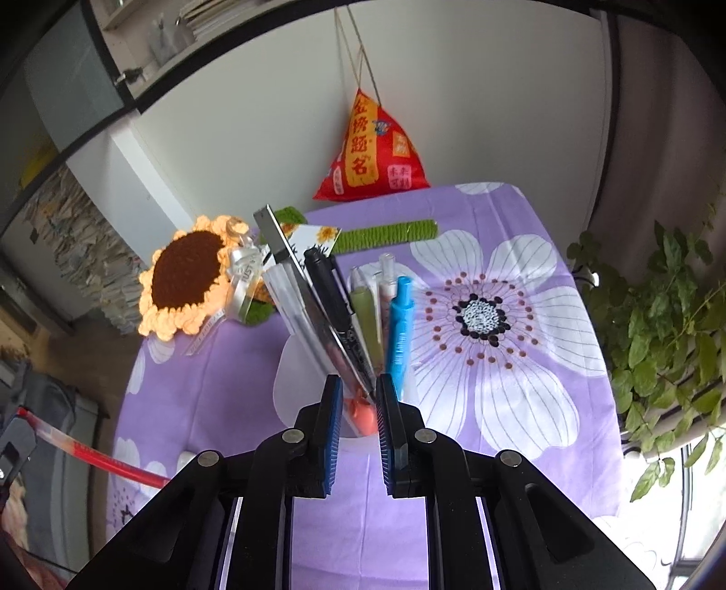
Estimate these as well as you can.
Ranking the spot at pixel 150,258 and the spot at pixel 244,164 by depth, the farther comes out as the spot at pixel 150,258.
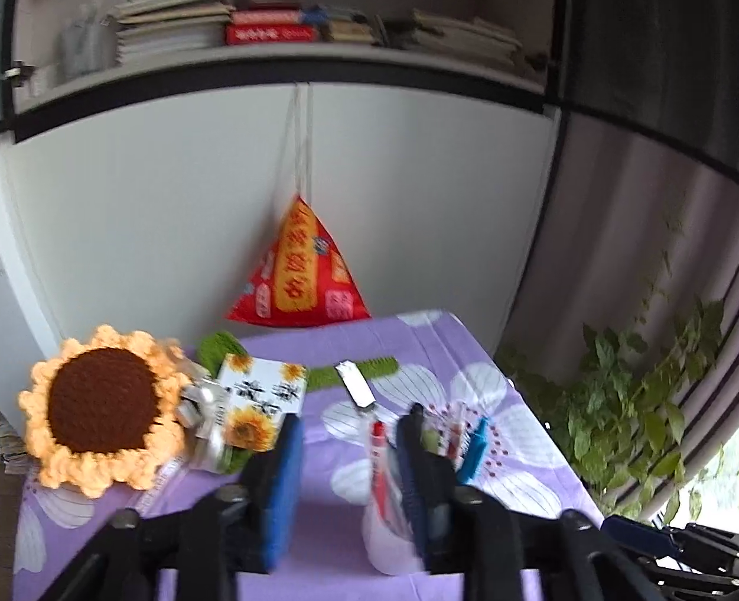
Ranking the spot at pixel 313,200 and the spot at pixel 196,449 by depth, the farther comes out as the spot at pixel 313,200.
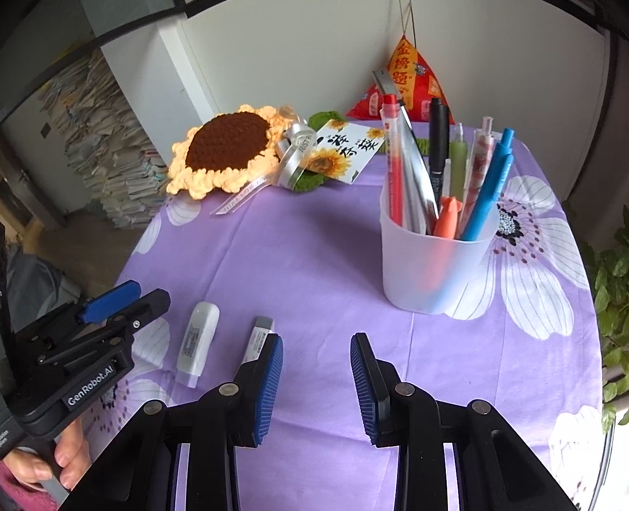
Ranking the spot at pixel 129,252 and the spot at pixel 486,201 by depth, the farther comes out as the spot at pixel 129,252.
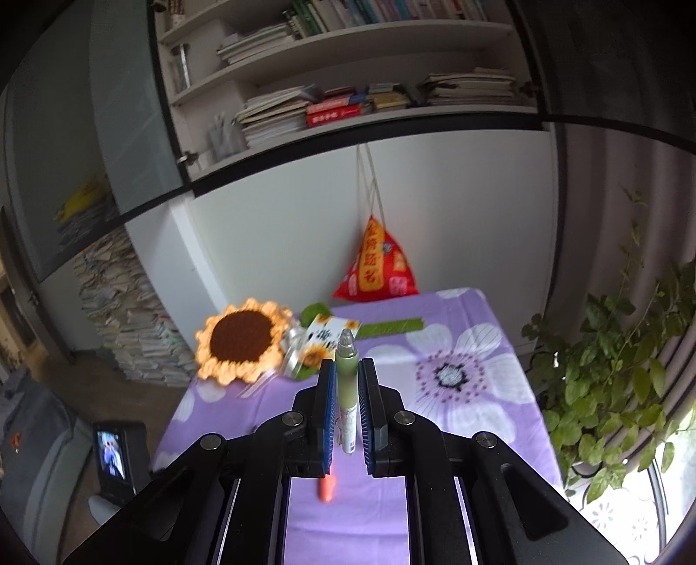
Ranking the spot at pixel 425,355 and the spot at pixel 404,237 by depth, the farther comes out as the spot at pixel 404,237.
